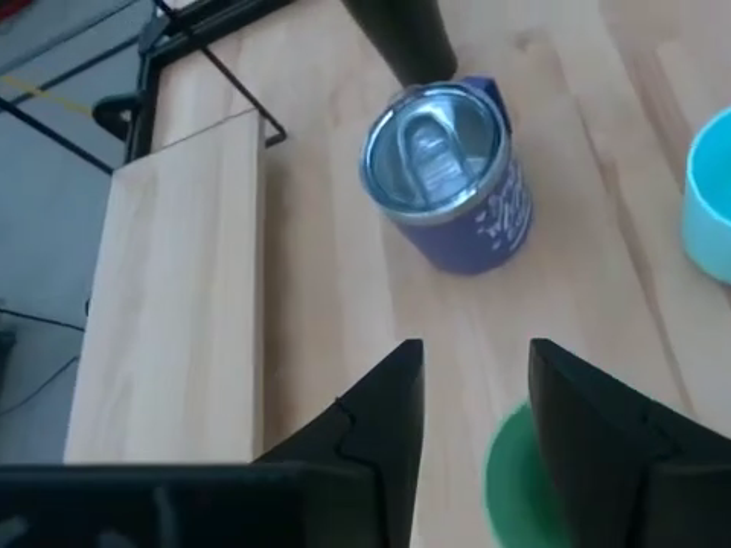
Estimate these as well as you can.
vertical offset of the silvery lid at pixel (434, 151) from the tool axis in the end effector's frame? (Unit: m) Up by 0.024 m
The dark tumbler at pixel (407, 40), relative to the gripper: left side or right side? Left
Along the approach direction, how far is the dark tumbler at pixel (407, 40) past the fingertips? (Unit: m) Roughly 0.359 m
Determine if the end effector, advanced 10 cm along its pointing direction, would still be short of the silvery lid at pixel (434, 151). Yes
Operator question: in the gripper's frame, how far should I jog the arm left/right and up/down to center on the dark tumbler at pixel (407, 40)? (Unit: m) Left by 0.033 m / up by 0.103 m
